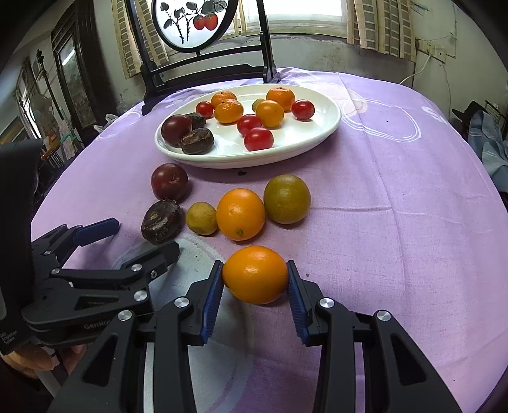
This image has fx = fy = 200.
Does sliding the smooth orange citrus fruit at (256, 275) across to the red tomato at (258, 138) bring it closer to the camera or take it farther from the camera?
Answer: farther
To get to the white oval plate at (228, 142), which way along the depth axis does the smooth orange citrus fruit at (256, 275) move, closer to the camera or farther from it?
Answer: farther
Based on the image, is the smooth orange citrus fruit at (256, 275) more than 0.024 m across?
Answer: yes
